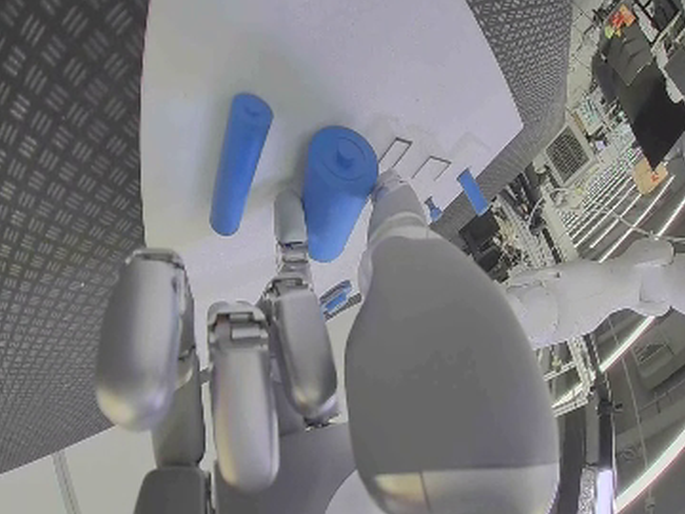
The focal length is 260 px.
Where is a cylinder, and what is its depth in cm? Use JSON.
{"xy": [250, 117], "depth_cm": 7.0}
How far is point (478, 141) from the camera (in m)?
0.224
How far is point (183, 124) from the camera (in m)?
0.070
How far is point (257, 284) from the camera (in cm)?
19.5
